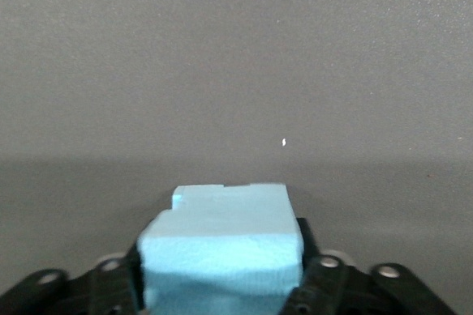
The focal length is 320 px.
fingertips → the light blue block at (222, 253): 0.05m.
